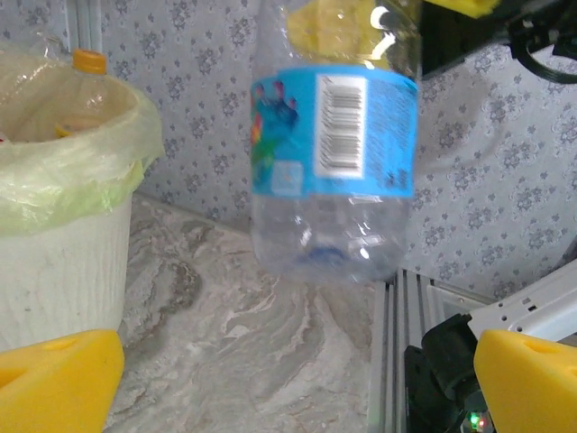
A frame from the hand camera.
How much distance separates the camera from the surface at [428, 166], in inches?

25.5 in

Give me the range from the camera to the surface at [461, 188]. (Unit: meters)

0.652 m

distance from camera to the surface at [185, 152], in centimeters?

75.6 cm

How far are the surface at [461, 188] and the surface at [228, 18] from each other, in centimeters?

51.7 cm

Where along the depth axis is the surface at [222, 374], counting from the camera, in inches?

17.9 in

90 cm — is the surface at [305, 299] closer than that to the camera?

yes

